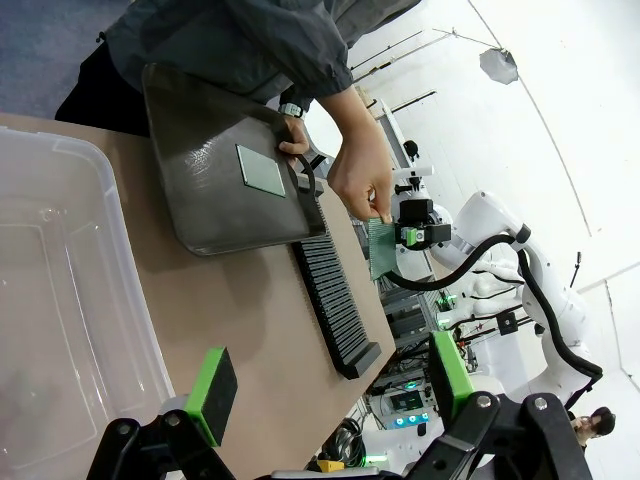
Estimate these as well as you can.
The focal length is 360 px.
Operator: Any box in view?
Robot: yes
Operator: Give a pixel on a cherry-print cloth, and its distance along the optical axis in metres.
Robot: No cherry-print cloth in view, so I can't say.
